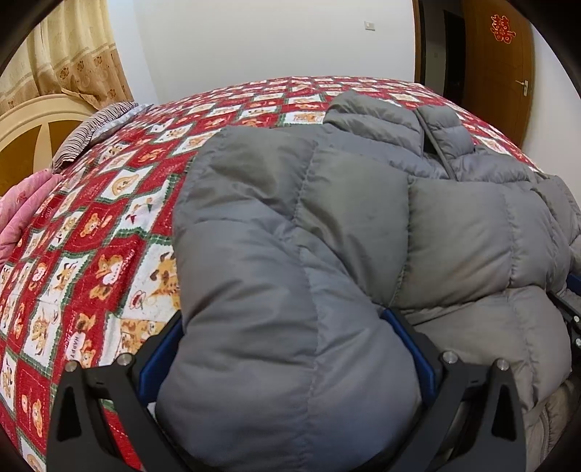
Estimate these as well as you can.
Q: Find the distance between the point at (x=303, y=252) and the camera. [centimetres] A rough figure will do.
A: 9 cm.
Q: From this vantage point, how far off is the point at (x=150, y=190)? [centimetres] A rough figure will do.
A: 24 cm.
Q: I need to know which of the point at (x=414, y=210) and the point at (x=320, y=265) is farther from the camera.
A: The point at (x=414, y=210).
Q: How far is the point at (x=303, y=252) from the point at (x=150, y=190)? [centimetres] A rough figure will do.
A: 24 cm.
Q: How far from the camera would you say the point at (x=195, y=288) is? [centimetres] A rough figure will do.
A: 8 cm.
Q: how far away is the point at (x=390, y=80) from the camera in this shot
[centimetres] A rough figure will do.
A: 72 cm.
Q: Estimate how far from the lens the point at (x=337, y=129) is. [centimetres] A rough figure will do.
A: 19 cm.
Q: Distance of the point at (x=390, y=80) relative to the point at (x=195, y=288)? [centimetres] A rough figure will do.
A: 114 cm.
